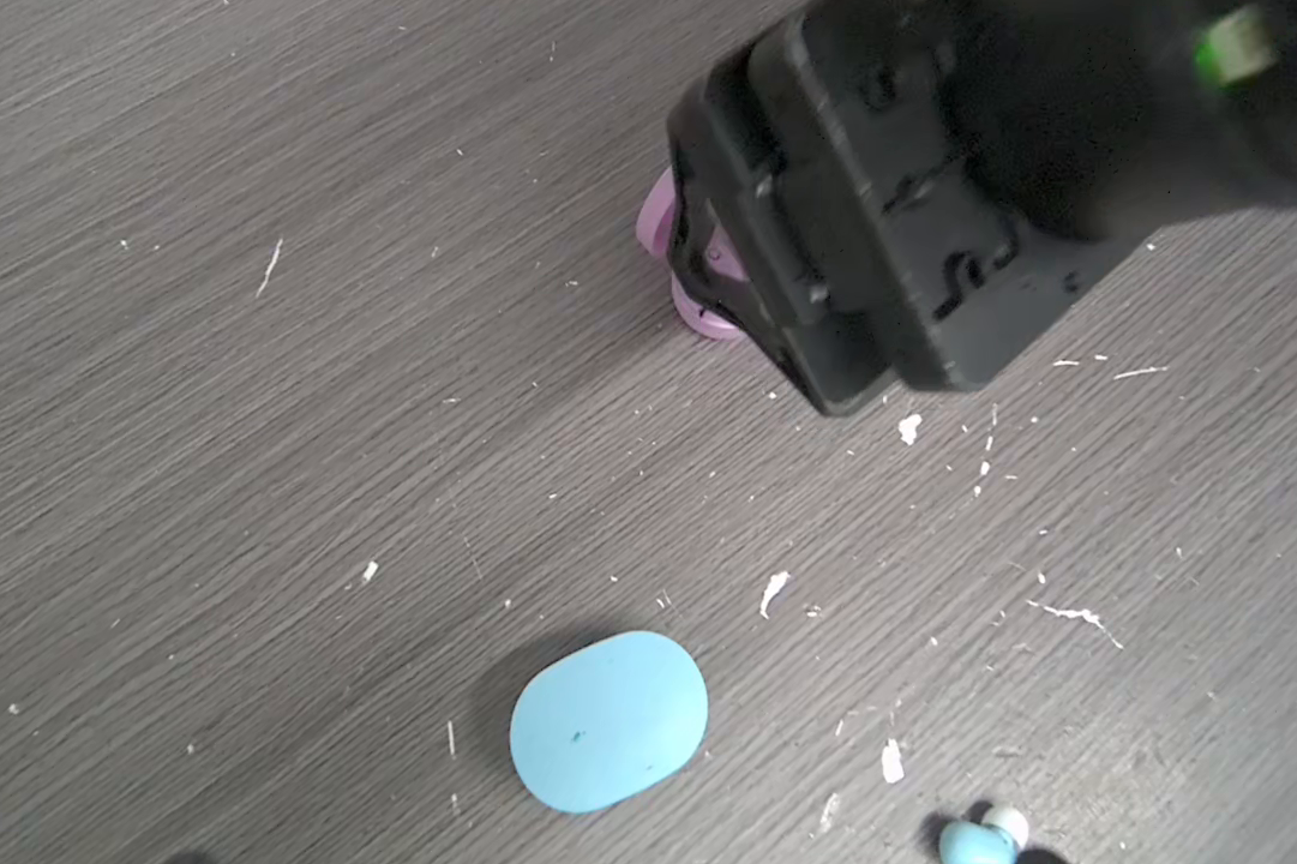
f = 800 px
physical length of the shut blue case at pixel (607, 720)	0.058 meters
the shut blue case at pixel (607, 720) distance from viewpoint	0.228 meters
